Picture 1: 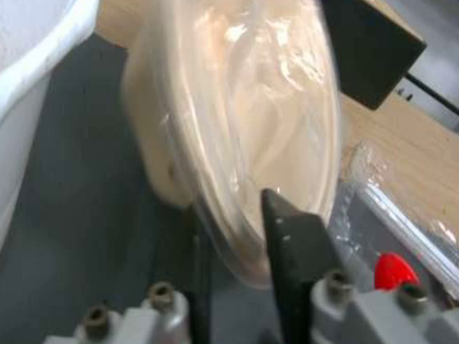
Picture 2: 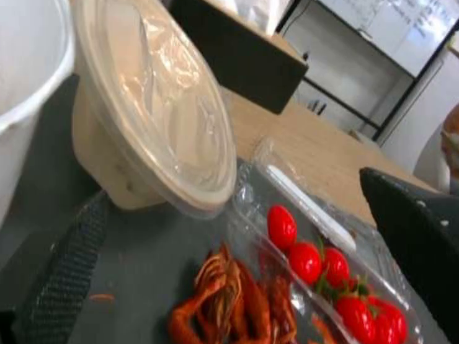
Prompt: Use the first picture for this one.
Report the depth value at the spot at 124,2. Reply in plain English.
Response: I'd say 0.293 metres.

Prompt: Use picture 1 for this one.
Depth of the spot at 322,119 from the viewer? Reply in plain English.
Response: Around 0.188 metres.

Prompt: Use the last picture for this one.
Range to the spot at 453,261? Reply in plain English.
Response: Approximately 0.082 metres.

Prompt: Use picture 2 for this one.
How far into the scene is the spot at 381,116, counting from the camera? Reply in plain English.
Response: It's roughly 3.277 metres from the lens.

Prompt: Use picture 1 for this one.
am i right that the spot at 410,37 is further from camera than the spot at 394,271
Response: Yes

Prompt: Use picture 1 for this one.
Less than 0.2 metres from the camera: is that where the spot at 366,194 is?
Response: No

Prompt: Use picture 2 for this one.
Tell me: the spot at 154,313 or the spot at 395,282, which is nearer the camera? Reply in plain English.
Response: The spot at 154,313 is closest.

